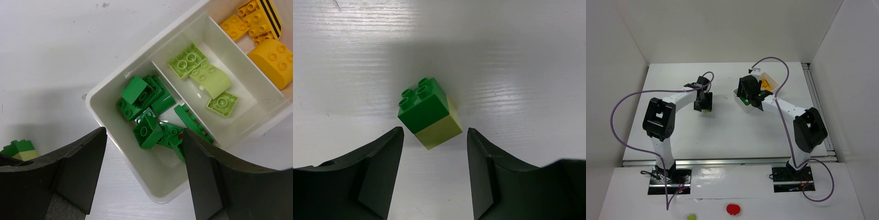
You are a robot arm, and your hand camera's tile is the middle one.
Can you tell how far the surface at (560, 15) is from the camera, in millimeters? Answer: approx. 125 mm
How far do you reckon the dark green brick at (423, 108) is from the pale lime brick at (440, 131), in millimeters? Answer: approx. 23 mm
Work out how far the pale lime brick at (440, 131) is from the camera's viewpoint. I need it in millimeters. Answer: approx. 131 mm
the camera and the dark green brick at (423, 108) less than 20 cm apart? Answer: yes
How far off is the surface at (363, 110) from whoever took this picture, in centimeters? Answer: approx. 15.4 cm
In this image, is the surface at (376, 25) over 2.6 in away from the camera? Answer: yes
